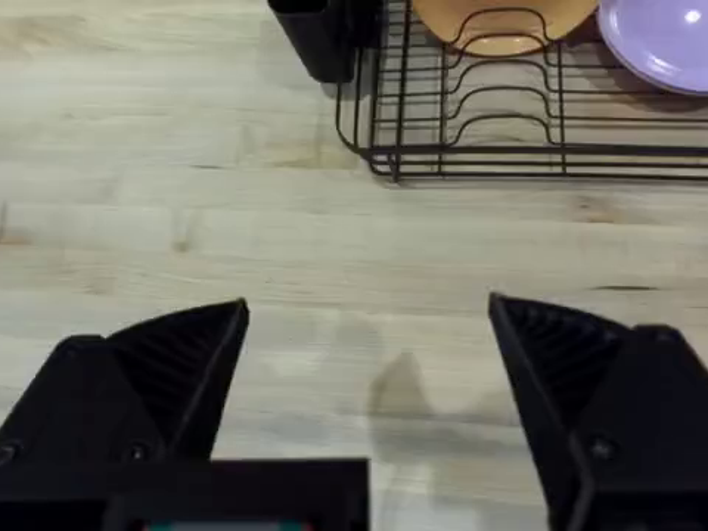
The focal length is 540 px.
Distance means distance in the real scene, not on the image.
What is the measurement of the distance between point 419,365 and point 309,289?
0.122 m

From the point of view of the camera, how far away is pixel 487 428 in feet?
1.479

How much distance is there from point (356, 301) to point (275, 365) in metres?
0.093

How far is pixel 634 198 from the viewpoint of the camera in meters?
0.480

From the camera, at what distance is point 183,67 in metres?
0.581

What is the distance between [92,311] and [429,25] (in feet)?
1.394

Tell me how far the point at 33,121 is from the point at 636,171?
2.034 ft

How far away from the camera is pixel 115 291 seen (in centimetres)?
52.8

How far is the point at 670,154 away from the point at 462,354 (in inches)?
9.88

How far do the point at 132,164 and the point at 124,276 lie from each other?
0.119 meters

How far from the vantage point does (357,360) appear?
0.479 meters

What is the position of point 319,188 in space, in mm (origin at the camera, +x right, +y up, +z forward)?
(-34, 75, 524)

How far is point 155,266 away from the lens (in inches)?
20.80

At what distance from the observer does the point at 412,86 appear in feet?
1.752

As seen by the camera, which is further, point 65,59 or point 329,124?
point 65,59

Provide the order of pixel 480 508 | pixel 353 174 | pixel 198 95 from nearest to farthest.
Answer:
pixel 480 508
pixel 353 174
pixel 198 95

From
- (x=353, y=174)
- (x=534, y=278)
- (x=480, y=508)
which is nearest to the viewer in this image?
(x=480, y=508)

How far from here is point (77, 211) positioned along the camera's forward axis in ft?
1.820

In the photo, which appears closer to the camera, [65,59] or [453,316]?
[453,316]

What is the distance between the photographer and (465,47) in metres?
0.526

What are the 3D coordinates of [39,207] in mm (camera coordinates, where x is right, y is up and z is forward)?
(-327, 61, 562)

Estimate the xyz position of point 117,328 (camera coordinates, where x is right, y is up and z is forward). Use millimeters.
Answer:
(-226, -60, 518)

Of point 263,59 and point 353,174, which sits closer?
point 353,174
